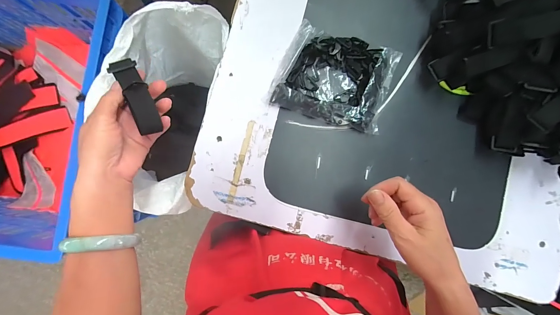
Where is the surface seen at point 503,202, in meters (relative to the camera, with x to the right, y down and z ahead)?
(0.352, 0.071, 0.402)

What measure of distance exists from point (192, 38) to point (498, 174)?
0.566m

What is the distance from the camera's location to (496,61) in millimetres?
337

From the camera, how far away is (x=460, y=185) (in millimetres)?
404

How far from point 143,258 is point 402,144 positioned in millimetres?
1098

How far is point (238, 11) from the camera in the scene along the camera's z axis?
0.415 metres

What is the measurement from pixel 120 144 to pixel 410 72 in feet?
1.417

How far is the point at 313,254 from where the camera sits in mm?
341

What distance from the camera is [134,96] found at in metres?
0.301

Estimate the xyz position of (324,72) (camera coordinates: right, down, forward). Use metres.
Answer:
(0.071, -0.136, 0.410)

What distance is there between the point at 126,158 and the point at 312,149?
0.256 m

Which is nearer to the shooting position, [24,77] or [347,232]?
[347,232]

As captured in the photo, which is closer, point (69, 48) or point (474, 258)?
point (474, 258)

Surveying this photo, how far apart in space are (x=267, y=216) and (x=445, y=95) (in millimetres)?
343

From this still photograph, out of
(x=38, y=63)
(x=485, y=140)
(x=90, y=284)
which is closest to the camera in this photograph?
(x=90, y=284)

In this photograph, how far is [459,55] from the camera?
1.193 ft

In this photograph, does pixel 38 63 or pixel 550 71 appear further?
pixel 38 63

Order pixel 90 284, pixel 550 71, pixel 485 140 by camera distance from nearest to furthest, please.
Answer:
pixel 90 284, pixel 550 71, pixel 485 140

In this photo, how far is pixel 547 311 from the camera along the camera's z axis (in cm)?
81.4

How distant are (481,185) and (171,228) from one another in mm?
1085

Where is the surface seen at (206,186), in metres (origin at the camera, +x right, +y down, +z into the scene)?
(-0.115, 0.045, 0.399)

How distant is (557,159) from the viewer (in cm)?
34.6

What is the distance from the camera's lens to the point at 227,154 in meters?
0.403
